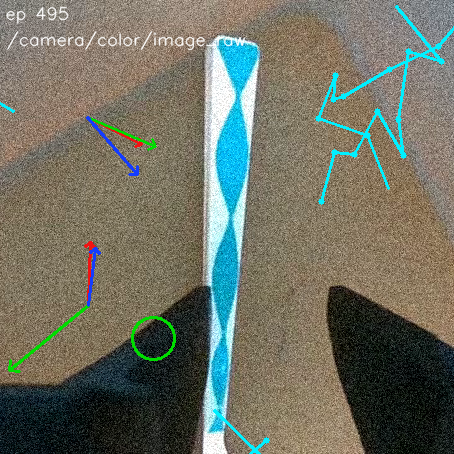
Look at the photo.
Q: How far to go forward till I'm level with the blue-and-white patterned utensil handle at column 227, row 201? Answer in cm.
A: Approx. 3.3 centimetres
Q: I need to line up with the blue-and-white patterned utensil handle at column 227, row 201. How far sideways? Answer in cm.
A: 1.1 centimetres to the left
